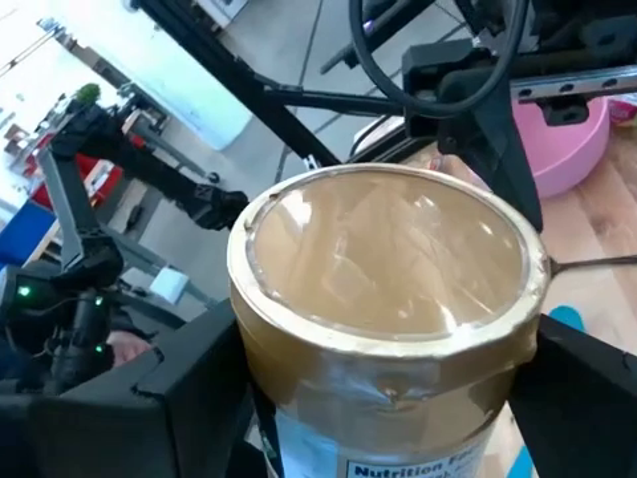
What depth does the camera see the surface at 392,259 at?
81 mm
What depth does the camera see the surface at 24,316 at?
546 mm
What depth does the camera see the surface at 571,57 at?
202 mm
